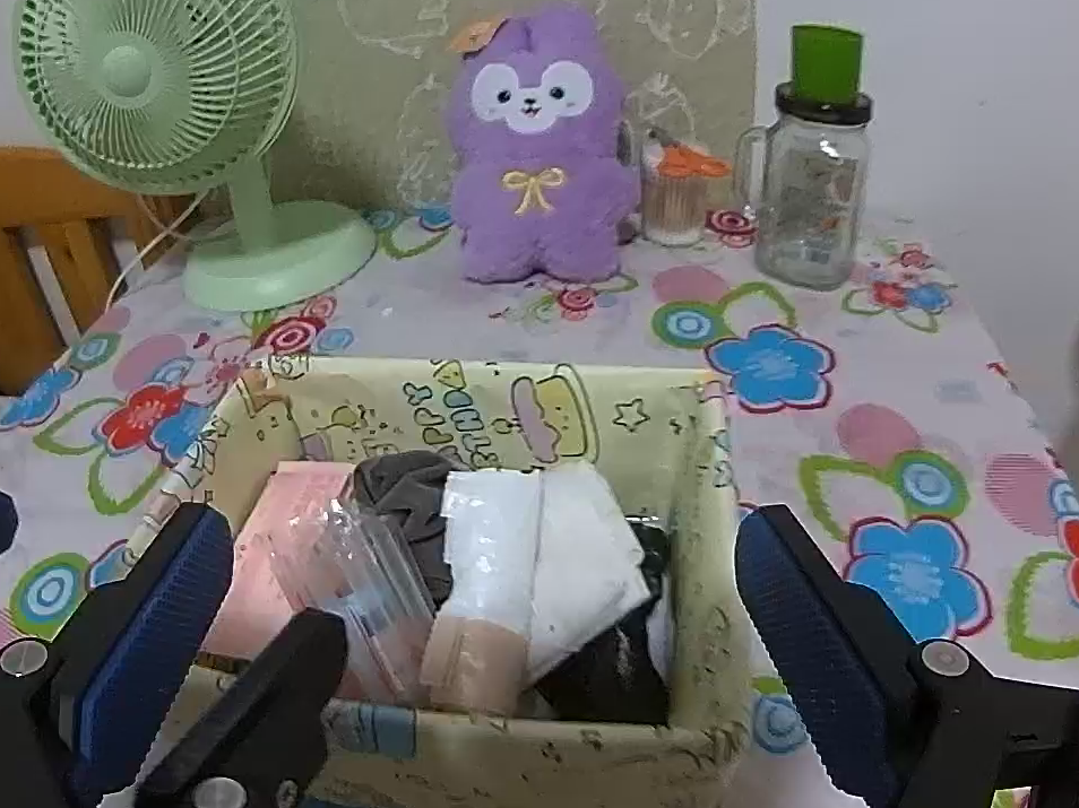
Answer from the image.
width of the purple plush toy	12.6 cm
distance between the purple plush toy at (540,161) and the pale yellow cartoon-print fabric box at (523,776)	40.8 cm
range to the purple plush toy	48.7 cm
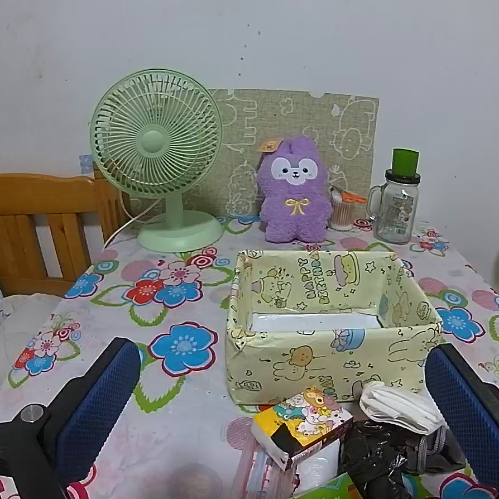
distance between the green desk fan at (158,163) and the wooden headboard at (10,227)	59.3 cm
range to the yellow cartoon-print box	28.0 cm
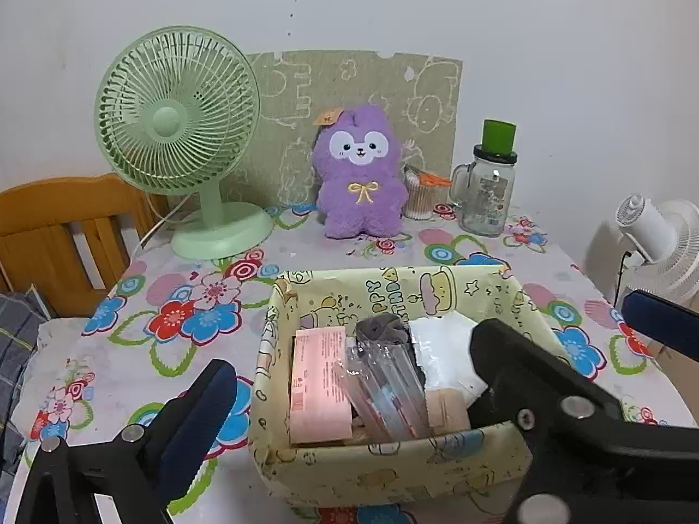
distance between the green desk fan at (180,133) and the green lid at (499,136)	43.2 cm
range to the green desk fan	31.2 cm
